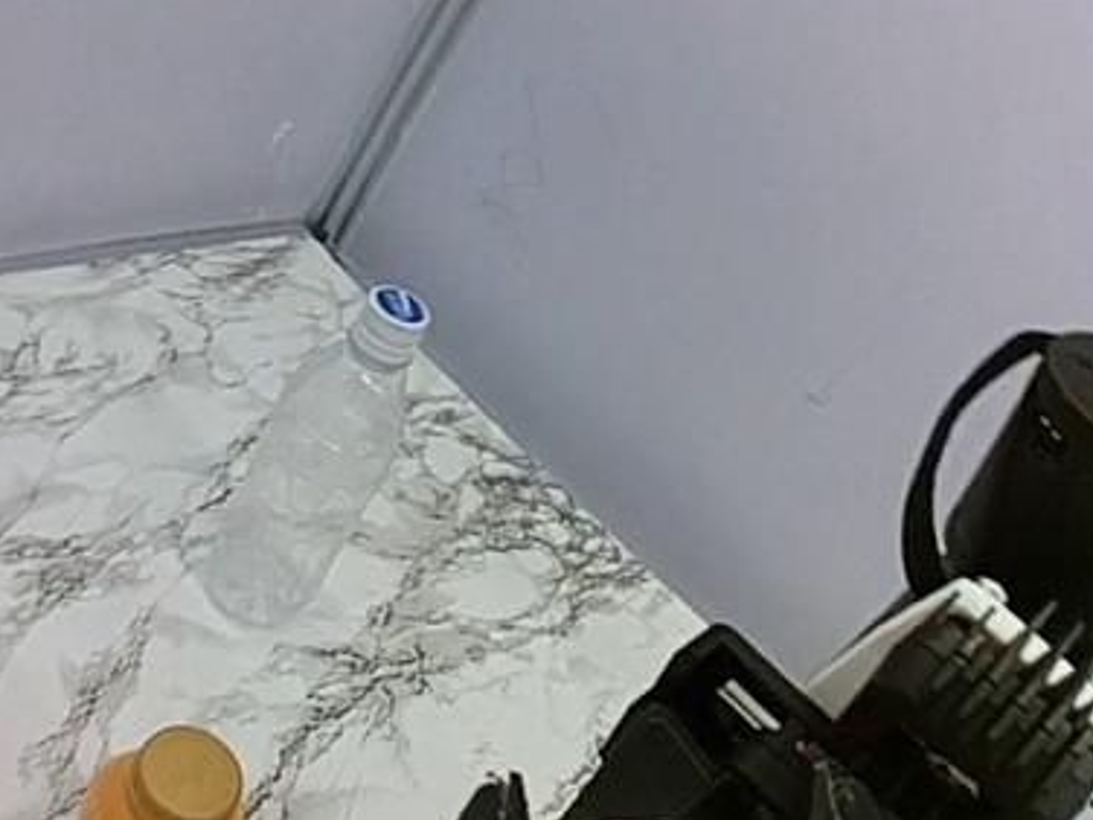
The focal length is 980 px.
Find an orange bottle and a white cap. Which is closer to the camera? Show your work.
Orange bottle: pixel (164, 809), depth ≈ 27.4 cm
White cap: pixel (390, 327), depth ≈ 42.2 cm
Depths: 27.4 < 42.2
Answer: orange bottle
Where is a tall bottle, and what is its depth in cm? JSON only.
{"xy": [327, 446], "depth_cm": 43.6}
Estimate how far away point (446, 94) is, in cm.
84.3
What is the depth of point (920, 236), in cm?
68.9
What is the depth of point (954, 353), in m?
0.69
